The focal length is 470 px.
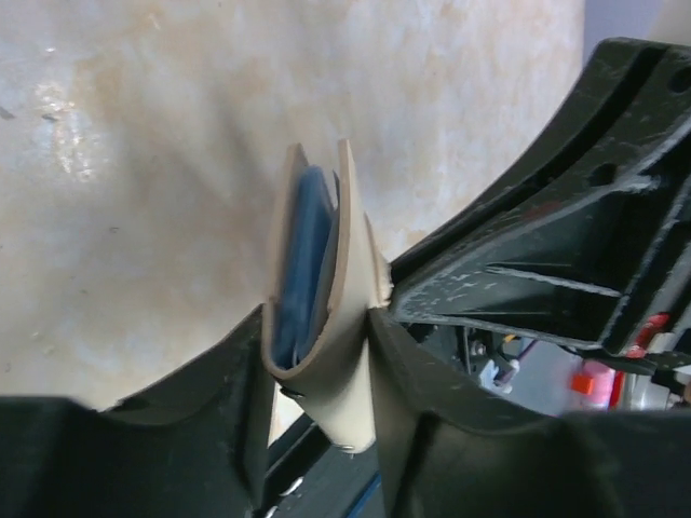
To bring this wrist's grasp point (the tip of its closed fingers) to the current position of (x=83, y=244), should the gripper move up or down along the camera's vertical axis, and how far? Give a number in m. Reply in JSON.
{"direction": "up", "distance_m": 0.024}

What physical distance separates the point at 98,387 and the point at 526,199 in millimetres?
166

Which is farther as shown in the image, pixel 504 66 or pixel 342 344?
pixel 504 66

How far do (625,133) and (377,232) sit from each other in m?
0.147

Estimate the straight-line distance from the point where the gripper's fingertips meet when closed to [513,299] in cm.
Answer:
7.4

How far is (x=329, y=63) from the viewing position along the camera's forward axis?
22.4 centimetres

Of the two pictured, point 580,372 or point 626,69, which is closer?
point 626,69

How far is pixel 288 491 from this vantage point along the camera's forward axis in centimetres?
25.0

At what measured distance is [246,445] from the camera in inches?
3.74

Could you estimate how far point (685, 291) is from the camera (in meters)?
0.161

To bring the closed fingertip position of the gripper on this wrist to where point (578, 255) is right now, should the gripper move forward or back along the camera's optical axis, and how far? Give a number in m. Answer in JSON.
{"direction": "forward", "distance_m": 0.021}

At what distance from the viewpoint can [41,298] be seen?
0.139m

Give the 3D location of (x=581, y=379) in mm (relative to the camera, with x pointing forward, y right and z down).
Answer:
(755, 372, 191)

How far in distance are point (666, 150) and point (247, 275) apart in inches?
6.23

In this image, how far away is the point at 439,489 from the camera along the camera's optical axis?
6.2 cm

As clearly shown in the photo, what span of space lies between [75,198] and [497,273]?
0.466ft

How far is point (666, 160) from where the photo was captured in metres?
0.149

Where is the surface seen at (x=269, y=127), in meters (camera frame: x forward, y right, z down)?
(0.200, -0.033, -0.057)

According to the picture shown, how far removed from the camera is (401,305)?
0.166 meters

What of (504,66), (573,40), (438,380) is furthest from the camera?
(573,40)

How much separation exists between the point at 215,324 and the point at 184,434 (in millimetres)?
145

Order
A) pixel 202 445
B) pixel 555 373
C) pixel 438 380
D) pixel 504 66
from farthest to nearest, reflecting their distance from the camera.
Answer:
pixel 555 373 > pixel 504 66 > pixel 438 380 > pixel 202 445

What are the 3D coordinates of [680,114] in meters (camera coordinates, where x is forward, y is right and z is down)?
(0.138, 0.096, -0.041)

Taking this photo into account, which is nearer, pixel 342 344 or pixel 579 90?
pixel 342 344

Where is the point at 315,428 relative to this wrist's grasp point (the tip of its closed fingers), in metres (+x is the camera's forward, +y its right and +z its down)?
(0.119, -0.009, 0.079)

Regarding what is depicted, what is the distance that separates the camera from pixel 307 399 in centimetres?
12.3

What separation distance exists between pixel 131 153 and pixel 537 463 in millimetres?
154
